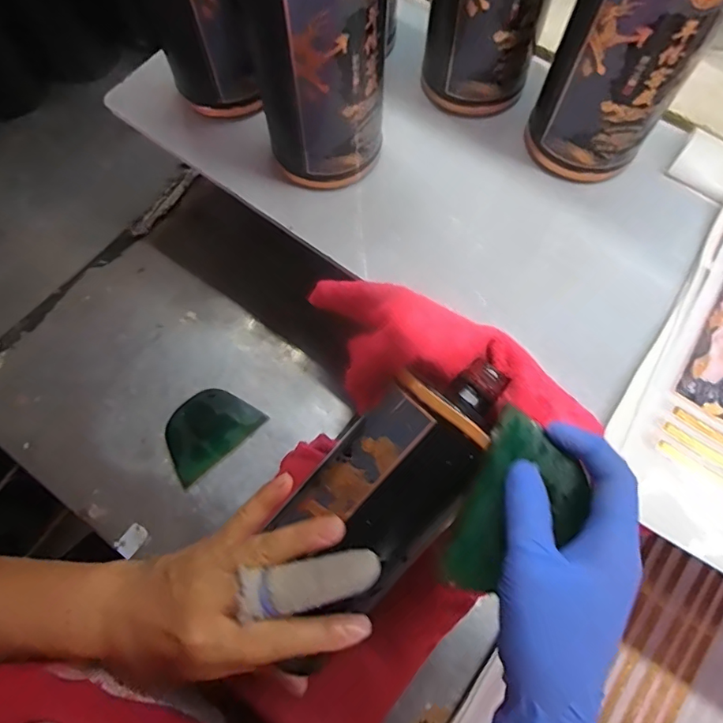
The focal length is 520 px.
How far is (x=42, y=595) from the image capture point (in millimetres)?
297

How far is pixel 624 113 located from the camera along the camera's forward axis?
312 millimetres

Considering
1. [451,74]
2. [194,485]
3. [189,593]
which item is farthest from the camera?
[194,485]

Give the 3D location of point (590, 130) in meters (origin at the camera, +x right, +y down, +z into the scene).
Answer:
(0.146, -0.148, 0.330)

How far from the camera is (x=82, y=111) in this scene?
52.9 cm

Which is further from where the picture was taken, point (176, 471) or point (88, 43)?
point (88, 43)

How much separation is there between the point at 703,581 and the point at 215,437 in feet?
1.28

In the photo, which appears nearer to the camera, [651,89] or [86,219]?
[651,89]

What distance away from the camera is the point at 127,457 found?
41.4 centimetres

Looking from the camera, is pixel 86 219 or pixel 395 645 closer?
pixel 395 645

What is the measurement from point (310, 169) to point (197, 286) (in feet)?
0.60

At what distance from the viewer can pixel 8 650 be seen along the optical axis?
283 mm

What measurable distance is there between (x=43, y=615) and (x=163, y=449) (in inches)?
5.78

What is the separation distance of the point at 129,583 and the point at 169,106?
1.125ft

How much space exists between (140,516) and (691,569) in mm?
422

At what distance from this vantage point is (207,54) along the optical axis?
1.130ft

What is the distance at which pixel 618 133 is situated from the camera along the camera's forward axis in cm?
32.6

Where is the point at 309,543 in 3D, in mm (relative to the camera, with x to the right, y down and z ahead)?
(-26, 90, 256)

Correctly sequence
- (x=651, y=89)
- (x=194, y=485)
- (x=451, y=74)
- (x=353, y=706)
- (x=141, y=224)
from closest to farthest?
(x=651, y=89), (x=353, y=706), (x=451, y=74), (x=194, y=485), (x=141, y=224)

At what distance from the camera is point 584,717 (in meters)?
0.21

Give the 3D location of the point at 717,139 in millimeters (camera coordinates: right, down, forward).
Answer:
(254, -158, 367)

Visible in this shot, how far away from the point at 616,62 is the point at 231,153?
0.854 ft

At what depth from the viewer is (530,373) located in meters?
0.30
